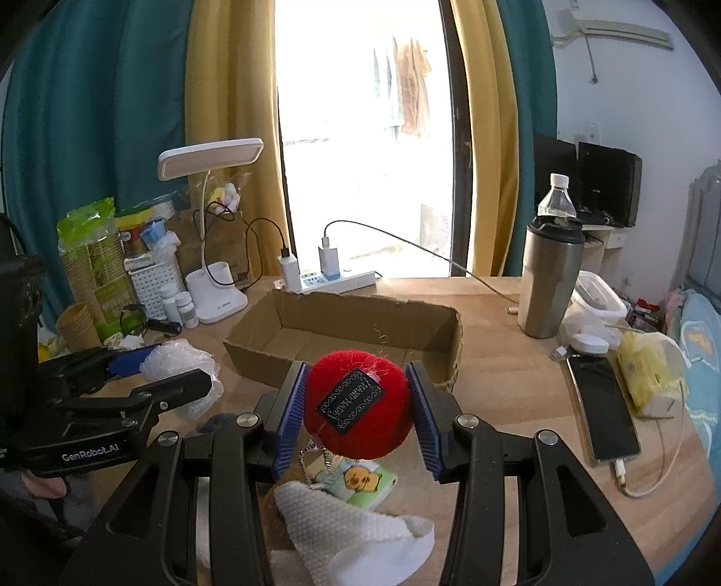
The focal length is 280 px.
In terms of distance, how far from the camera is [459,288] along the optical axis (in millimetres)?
497

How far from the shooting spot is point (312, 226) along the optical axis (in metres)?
2.033

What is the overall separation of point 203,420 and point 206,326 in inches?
8.56

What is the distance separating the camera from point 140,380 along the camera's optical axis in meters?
0.313

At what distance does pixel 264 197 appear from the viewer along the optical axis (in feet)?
1.958

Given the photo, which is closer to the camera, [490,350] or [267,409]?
[267,409]

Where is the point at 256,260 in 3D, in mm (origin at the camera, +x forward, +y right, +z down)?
(597, -225, -78)

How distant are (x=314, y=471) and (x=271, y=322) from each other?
241mm

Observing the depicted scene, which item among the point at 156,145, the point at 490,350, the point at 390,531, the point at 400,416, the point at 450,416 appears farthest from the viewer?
the point at 156,145

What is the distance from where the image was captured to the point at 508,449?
0.208 ft

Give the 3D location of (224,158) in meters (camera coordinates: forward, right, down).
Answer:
(0.317, -0.180, -0.187)

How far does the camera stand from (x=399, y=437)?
10.1 centimetres

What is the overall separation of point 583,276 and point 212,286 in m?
0.724

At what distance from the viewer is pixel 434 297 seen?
478 millimetres

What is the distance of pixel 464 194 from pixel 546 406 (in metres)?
1.119

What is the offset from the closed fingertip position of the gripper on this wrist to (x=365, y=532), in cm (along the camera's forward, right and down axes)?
(0.8, 0.5, 12.5)

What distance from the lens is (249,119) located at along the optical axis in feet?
1.684

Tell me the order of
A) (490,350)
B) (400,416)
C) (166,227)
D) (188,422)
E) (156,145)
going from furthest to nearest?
(156,145), (166,227), (490,350), (188,422), (400,416)

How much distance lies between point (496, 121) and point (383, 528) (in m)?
1.062

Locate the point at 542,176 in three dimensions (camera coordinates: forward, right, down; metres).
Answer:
(1.157, 1.007, -0.637)

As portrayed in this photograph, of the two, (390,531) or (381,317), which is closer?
(390,531)

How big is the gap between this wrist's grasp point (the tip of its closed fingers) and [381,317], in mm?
226

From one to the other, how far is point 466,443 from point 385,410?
0.037 metres

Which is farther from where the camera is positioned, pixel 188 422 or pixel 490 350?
pixel 490 350

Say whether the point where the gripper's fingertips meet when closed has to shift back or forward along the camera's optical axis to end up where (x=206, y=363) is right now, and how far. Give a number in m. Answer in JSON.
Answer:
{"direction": "forward", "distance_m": 0.030}

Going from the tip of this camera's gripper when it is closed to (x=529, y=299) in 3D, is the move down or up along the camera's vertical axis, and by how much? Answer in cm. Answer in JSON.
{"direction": "up", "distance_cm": 2.9}

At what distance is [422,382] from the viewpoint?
0.324 feet
